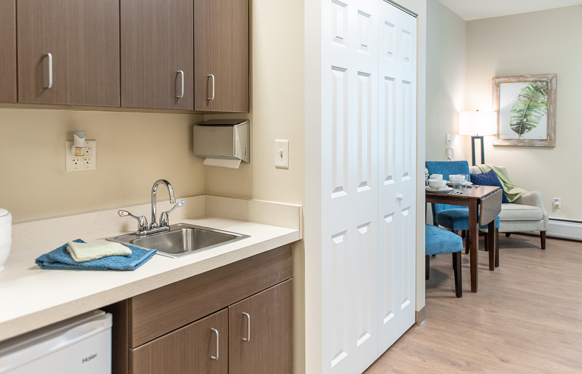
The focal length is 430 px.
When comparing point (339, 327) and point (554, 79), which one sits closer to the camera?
point (339, 327)

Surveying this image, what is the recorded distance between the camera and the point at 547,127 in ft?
17.2

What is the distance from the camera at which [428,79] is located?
4609 millimetres

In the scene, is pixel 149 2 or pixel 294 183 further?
pixel 294 183

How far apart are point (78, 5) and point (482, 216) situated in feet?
10.2

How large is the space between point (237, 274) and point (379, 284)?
1.03 metres

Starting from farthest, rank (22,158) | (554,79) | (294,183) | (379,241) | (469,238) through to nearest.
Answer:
1. (554,79)
2. (469,238)
3. (379,241)
4. (294,183)
5. (22,158)

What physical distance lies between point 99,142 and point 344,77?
1063 millimetres

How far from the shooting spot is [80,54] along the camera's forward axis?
4.31ft

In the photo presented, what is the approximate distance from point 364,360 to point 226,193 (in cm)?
109

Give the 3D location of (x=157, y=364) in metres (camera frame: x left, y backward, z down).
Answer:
(0.39, -1.28, 0.52)

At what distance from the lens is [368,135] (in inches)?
84.7

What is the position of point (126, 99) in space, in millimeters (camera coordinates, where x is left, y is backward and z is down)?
(547, -1444, -293)

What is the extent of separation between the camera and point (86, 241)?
1.65 metres

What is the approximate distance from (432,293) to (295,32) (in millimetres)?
2464

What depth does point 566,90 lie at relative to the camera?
5.13 metres

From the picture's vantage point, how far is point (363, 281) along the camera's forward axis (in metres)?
2.16

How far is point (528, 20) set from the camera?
531 centimetres

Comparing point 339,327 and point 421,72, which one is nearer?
point 339,327

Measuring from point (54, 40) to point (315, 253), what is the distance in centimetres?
119

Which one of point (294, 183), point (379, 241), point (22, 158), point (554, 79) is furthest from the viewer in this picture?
point (554, 79)

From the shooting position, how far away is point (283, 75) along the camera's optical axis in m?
1.79

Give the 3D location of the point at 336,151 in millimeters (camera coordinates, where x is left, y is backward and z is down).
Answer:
(-198, -1901, -156)
